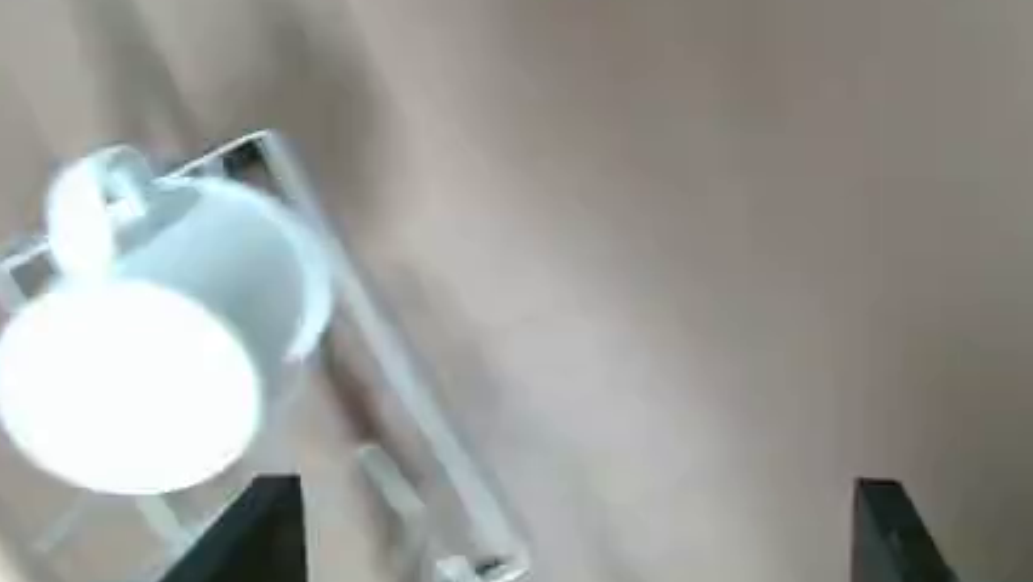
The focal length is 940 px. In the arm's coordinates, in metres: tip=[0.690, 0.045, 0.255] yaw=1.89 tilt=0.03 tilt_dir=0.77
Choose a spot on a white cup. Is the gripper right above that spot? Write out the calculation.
White cup: at (161, 335)
Going straight down, the gripper lands at: (617, 216)
Error right in the image ≈ -0.116 m
Error up in the image ≈ -0.002 m
Image right, in the arm's axes = (cos(yaw), sin(yaw)) = (cos(1.89), sin(1.89)) = (-0.314, 0.949)
Image up, in the arm's axes = (-sin(yaw), cos(yaw)) = (-0.949, -0.314)
Move = error right · image right + error up · image up = -0.116 · (-0.314, 0.949) + (-0.002) · (-0.949, -0.314) = (0.038, -0.109) m
New position = tip + move = (0.690, 0.045) + (0.038, -0.109) = (0.728, -0.064) m
Length of the move = √(0.038² + (-0.109)²) = 0.115 m
Lined up (within 0.02 m)? 0.115 ≥ 0.02, so no
